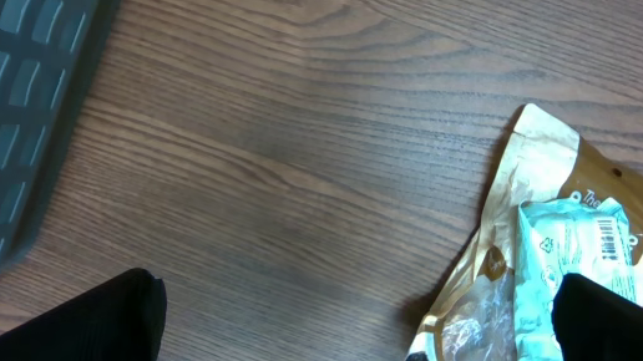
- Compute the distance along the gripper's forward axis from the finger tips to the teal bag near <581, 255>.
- 11.6 centimeters
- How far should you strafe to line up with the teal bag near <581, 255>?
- right: 13.6 centimeters
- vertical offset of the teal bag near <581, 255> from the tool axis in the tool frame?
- down: 8.9 centimeters
